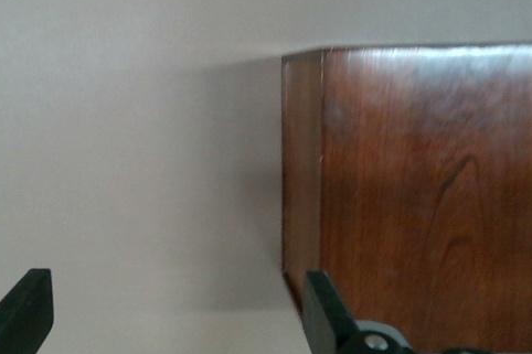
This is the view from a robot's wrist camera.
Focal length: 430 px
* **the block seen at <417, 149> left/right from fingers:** right: 23.1 cm
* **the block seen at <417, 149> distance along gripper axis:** 28.1 cm
